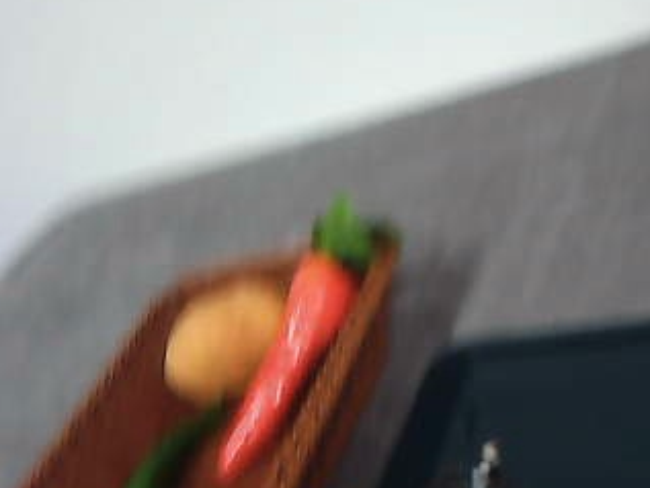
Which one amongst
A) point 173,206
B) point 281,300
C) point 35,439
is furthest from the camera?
point 173,206

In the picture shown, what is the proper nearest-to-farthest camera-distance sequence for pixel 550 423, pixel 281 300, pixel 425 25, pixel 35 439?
pixel 550 423 < pixel 281 300 < pixel 35 439 < pixel 425 25

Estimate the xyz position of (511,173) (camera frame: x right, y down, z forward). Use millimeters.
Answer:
(135, -53, 669)

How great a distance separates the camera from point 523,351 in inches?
19.68

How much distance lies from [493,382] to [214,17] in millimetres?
499

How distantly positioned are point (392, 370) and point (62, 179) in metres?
0.611

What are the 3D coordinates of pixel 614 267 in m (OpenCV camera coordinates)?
(0.168, 0.013, 0.523)

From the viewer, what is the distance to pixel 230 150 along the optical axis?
3.145 ft

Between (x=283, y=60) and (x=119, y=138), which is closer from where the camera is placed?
(x=283, y=60)

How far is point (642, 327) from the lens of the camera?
46.6cm

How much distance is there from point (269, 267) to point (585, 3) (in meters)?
0.346

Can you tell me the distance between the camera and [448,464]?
46.3 centimetres

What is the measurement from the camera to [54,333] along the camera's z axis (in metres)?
0.843

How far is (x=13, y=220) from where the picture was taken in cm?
111.7

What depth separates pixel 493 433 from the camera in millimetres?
463

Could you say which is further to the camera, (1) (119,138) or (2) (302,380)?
(1) (119,138)

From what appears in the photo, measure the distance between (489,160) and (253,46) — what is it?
0.910ft

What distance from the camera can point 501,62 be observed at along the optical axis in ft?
2.601

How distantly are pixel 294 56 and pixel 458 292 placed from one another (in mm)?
360

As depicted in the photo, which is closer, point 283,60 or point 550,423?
point 550,423

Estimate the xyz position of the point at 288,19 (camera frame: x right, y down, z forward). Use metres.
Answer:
(-0.030, -0.195, 0.841)

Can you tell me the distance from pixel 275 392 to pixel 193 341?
3.03 inches

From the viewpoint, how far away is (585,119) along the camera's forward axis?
67.7cm
